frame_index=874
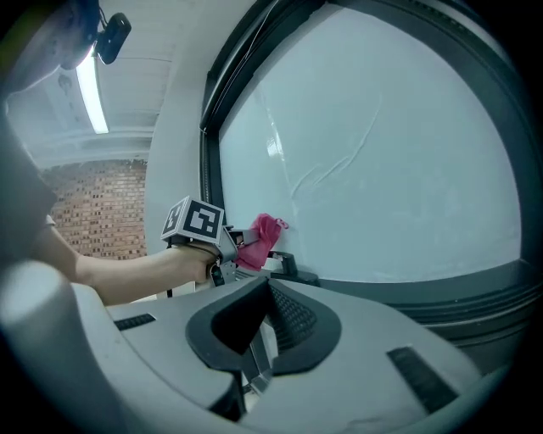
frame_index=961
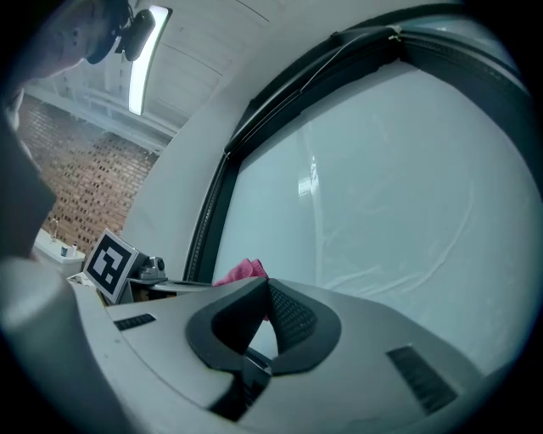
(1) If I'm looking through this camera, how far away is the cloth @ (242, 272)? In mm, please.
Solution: Approx. 154 mm
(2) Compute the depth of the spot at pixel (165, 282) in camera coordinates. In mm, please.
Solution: Approx. 116 mm
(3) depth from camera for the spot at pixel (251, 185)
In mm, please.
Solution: Approx. 463 mm
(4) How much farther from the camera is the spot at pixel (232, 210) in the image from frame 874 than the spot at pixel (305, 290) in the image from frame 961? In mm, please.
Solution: 444 mm
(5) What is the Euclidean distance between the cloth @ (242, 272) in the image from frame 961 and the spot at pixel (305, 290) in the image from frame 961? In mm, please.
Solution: Approx. 97 mm
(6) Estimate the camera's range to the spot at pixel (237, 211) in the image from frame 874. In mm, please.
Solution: Approx. 495 mm
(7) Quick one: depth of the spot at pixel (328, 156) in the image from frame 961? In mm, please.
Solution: Approx. 250 mm
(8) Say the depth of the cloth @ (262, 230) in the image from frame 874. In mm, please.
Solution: Approx. 300 mm
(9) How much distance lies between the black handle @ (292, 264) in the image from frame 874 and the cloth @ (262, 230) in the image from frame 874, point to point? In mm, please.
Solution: Approx. 104 mm
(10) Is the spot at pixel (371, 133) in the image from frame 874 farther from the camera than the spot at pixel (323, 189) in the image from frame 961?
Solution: No
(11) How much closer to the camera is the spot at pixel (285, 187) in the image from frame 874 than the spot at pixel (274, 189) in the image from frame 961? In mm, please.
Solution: 52 mm
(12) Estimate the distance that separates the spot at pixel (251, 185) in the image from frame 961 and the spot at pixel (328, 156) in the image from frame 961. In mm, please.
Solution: Approx. 286 mm
